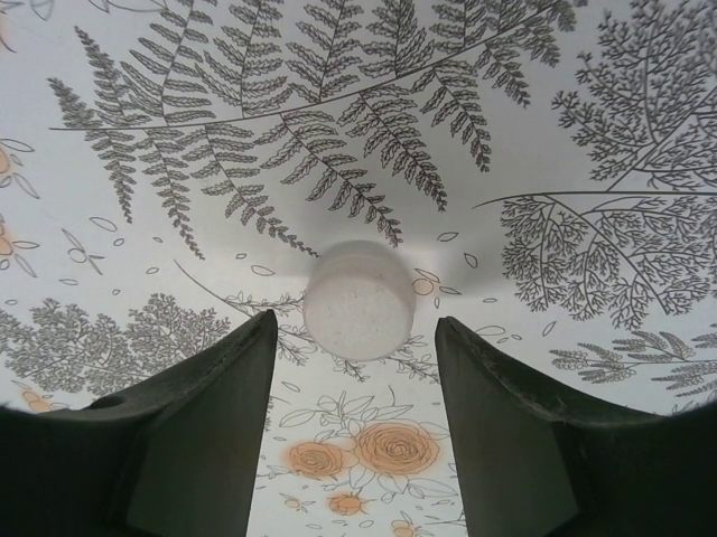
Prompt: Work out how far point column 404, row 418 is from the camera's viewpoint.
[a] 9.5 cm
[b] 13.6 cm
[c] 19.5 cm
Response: c

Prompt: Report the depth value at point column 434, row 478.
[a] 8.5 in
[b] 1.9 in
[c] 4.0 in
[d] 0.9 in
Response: a

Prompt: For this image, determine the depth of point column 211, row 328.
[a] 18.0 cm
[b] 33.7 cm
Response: a

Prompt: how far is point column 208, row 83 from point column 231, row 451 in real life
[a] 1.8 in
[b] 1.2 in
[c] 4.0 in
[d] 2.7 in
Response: c

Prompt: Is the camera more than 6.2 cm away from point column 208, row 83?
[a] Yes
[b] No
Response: a

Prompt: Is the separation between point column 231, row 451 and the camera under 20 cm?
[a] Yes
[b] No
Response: a

